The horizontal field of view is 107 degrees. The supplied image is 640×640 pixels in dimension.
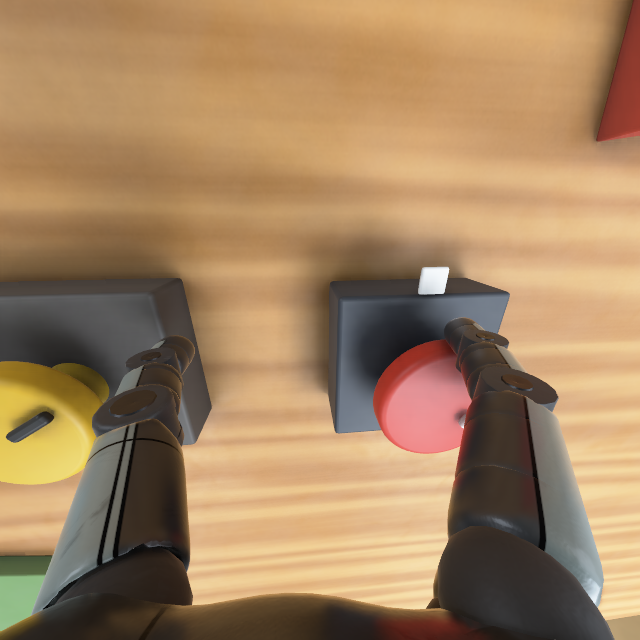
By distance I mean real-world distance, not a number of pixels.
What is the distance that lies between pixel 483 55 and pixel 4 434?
1.051 ft

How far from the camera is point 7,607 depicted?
27.6 centimetres

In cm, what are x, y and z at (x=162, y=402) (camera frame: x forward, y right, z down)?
(7.4, -5.0, 2.6)

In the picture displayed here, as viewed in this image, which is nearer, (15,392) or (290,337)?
(15,392)

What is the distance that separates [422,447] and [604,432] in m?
0.317

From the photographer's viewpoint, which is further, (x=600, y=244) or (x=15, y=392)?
(x=600, y=244)

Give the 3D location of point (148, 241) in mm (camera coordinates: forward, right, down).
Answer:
(157, -115, -52)

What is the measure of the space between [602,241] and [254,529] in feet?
1.496

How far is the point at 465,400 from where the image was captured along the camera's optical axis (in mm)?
128

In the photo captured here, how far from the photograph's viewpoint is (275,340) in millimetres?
194

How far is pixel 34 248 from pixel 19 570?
370 millimetres

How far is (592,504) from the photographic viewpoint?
342 millimetres

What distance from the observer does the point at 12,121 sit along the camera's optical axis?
12.8 cm

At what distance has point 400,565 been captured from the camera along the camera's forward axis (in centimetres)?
36.0

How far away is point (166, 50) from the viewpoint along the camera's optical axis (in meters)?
0.123

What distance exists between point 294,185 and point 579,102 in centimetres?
18.8

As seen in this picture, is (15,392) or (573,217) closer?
(15,392)

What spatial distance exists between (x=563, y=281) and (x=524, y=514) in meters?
0.244

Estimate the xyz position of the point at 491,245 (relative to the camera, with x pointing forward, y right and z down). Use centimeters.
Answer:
(17.9, 13.1, -5.7)

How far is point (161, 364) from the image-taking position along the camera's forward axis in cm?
9.7

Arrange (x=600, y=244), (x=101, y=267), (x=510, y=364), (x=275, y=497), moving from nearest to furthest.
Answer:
(x=510, y=364)
(x=101, y=267)
(x=600, y=244)
(x=275, y=497)

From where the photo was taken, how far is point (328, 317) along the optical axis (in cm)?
19.0

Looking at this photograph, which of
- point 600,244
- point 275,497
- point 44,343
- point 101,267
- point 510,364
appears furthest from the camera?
point 275,497
